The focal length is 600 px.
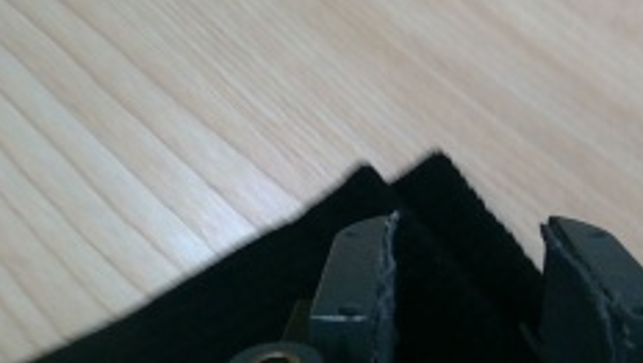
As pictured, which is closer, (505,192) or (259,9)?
(505,192)

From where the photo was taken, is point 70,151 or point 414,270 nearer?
point 414,270

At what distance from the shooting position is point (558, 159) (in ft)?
0.469

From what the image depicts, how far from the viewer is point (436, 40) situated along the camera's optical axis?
17.1 centimetres

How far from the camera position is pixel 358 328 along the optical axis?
0.071m

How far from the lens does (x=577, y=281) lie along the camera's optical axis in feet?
0.259

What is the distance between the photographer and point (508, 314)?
10.6cm

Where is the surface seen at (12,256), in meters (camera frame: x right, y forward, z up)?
(-0.068, 0.145, -0.017)

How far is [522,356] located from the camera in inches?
3.85

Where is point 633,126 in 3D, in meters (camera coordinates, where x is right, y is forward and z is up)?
(0.080, 0.146, 0.015)

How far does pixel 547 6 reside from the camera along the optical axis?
6.88 inches

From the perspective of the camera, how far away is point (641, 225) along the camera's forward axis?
12.9 cm

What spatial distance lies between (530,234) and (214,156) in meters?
0.079

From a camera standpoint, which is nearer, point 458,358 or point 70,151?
point 458,358

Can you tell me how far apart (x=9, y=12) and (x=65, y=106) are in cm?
4.5

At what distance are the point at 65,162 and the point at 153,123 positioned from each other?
2.3 cm

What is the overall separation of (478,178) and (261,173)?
5.2 centimetres

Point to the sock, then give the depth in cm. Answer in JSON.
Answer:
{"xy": [112, 356], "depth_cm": 10.6}
